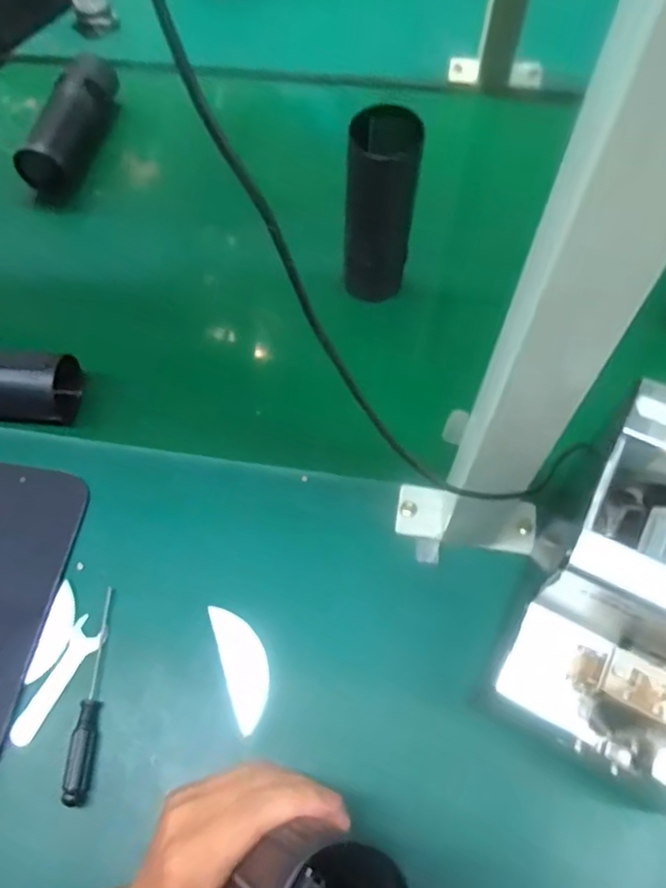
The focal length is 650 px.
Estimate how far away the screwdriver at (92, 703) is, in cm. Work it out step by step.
Edge pixels: (108, 587), (72, 807)
Actual span across the line of sight ~ 14.5 cm
Span in the image = sqrt((108 - 72)**2 + (807 - 587)**2) = 223 px
Depth = focal length * actual span / span in the image = 650 * 14.5 / 223 = 42.3 cm
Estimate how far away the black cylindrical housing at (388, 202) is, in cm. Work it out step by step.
Edge pixels: (388, 104), (376, 302)
Actual span across the line of sight ~ 16.4 cm
Span in the image = sqrt((388 - 376)**2 + (302 - 104)**2) = 198 px
Depth = focal length * actual span / span in the image = 650 * 16.4 / 198 = 53.8 cm
